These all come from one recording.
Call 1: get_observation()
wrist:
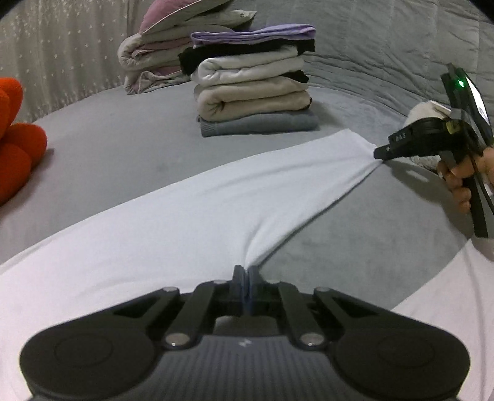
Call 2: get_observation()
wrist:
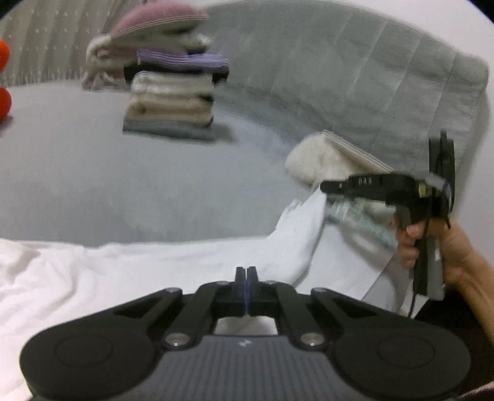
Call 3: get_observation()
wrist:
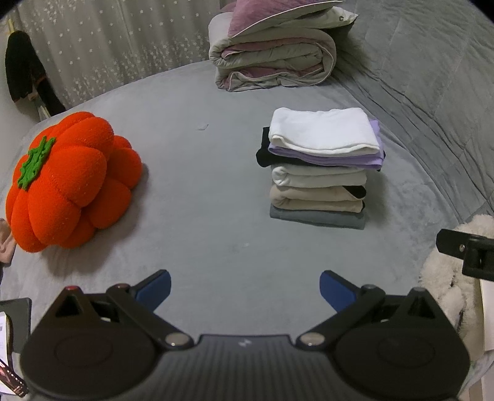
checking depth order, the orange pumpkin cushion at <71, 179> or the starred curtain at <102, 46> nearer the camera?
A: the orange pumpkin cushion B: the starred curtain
A

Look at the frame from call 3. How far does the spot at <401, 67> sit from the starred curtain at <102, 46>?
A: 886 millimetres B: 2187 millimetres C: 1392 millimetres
B

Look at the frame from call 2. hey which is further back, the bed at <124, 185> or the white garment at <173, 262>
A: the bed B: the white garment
A

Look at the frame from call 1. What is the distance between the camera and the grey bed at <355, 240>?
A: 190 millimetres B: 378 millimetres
A

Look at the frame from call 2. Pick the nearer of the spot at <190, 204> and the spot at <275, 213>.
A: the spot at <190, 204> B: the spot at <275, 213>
A

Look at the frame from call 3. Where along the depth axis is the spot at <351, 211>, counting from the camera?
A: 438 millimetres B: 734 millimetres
A

